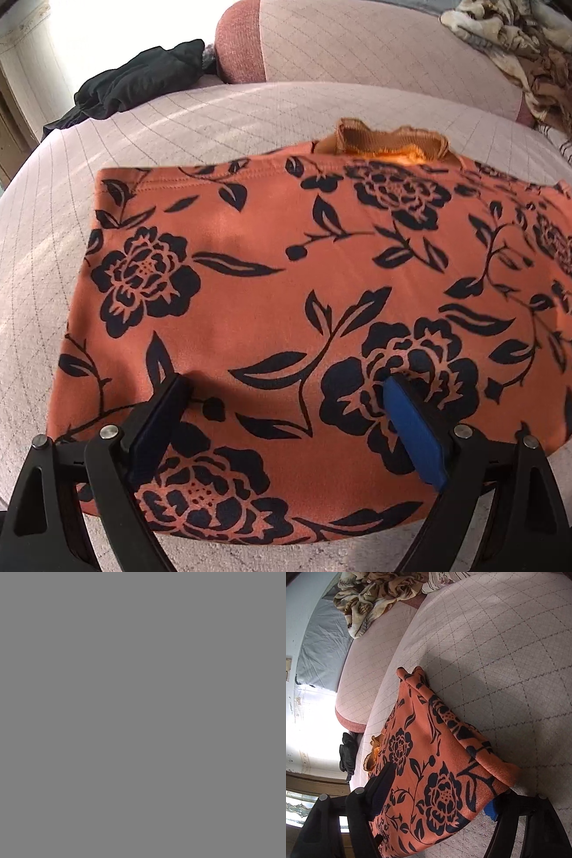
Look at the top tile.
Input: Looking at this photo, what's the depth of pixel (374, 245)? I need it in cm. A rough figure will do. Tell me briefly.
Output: Measured from the camera, pixel (374, 245) is 14 centimetres away.
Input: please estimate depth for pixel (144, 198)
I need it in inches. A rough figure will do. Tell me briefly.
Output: The camera sees pixel (144, 198) at a depth of 6 inches.
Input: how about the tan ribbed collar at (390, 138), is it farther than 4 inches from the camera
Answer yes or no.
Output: yes
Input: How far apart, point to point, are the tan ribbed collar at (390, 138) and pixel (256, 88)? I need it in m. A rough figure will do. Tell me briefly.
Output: Taking depth into account, the tan ribbed collar at (390, 138) and pixel (256, 88) are 0.30 metres apart.
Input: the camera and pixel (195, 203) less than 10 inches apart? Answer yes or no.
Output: yes
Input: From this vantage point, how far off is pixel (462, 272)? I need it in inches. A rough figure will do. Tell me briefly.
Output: From where the picture was taken, pixel (462, 272) is about 5 inches away.
